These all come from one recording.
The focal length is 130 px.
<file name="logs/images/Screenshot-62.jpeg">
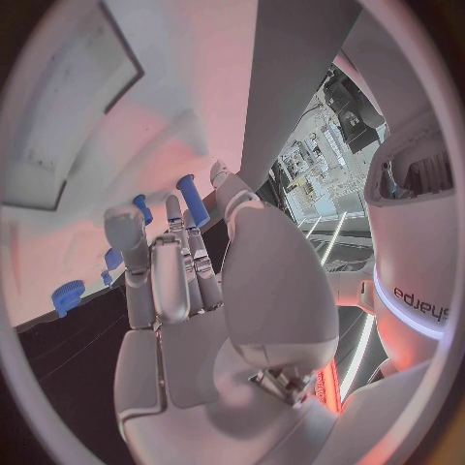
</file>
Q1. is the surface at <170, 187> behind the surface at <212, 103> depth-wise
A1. yes

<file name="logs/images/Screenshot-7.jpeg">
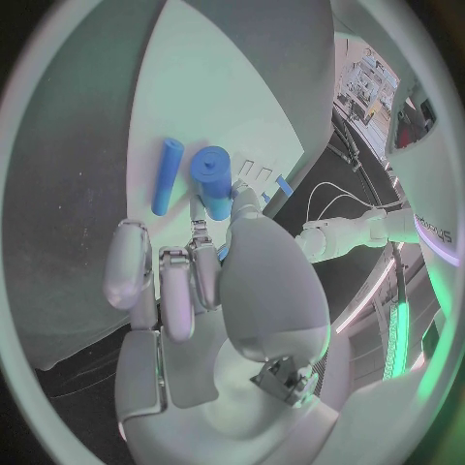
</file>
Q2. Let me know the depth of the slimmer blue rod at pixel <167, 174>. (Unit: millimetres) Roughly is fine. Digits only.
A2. 81

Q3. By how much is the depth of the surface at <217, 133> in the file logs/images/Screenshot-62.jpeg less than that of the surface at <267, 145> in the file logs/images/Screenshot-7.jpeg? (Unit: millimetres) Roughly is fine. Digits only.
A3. 57

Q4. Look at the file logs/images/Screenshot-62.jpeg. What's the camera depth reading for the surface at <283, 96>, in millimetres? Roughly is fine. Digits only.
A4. 114

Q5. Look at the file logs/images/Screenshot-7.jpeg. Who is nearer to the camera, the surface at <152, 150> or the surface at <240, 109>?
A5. surface at <152, 150>

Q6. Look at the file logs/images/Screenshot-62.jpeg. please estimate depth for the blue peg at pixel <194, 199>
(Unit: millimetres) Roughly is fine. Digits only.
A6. 125

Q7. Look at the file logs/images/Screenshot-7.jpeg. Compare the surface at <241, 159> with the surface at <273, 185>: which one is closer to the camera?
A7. surface at <241, 159>

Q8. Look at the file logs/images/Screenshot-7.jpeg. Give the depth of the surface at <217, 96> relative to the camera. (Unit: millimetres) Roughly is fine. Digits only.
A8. 77

